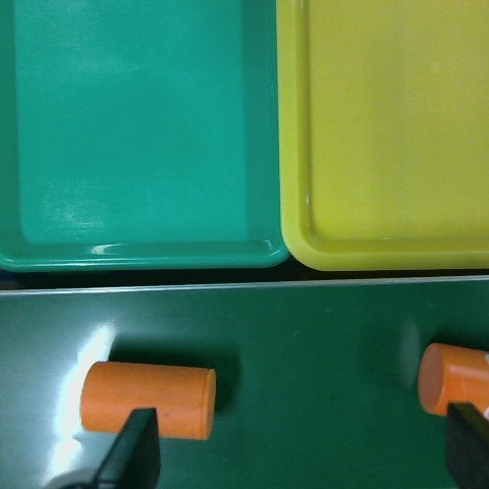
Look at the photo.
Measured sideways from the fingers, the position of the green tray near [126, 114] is 0.126 metres to the left.
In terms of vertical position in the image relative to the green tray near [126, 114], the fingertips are further down.
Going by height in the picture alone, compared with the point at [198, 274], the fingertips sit lower.
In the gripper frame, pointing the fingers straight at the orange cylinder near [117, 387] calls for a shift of 0.107 metres to the left and 0.050 metres down.
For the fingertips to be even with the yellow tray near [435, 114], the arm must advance 0.247 metres.
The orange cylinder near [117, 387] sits 0.183 metres from the gripper's fingertips.
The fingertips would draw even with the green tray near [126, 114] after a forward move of 0.248 metres.
